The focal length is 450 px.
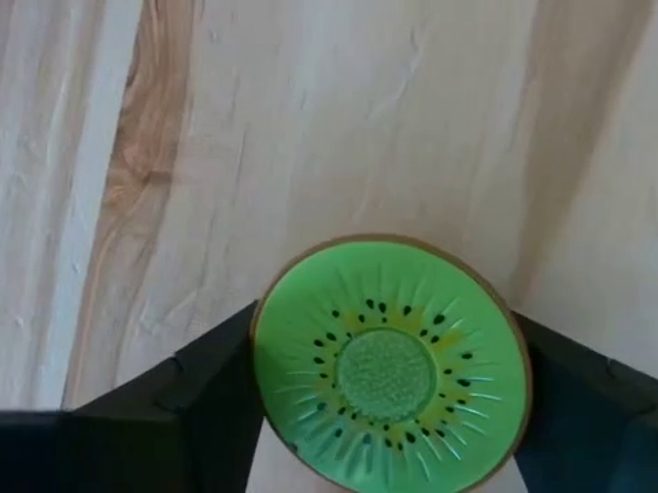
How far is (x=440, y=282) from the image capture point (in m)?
0.076

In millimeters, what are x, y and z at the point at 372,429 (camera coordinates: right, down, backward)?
(8, 33, -80)

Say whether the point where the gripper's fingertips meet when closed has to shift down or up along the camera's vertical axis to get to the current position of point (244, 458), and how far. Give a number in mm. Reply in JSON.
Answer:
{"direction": "down", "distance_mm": 21}

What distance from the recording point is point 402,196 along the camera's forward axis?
10.2 cm

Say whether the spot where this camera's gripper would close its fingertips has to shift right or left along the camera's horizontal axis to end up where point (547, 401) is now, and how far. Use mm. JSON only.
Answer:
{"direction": "right", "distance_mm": 26}

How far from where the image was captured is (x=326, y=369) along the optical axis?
0.266ft

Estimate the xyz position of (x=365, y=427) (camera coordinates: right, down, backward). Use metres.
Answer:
(0.007, 0.033, -0.081)

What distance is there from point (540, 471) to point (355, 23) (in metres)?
0.098

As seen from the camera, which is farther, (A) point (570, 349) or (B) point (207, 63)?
(B) point (207, 63)

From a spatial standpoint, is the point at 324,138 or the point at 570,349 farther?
the point at 324,138

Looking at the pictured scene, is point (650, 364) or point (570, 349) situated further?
point (650, 364)

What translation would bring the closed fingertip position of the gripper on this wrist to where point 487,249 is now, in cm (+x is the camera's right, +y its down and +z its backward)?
(2.6, -1.9, 0.5)

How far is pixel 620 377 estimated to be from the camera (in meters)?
0.067

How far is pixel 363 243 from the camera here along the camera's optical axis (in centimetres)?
7.8

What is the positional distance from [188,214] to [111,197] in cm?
1.7

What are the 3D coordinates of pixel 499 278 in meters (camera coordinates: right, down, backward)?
(0.040, 0.008, -0.105)

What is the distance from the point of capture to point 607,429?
60mm

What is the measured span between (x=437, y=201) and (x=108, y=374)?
86 mm

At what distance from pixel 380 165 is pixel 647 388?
0.065m

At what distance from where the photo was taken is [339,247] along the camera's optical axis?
78 millimetres

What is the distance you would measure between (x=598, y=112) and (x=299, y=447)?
100 millimetres

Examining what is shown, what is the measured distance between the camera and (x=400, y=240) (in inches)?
3.06

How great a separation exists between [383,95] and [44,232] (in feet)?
0.269

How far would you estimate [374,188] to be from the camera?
102mm

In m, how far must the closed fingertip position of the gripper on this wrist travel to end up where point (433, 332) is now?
0.033
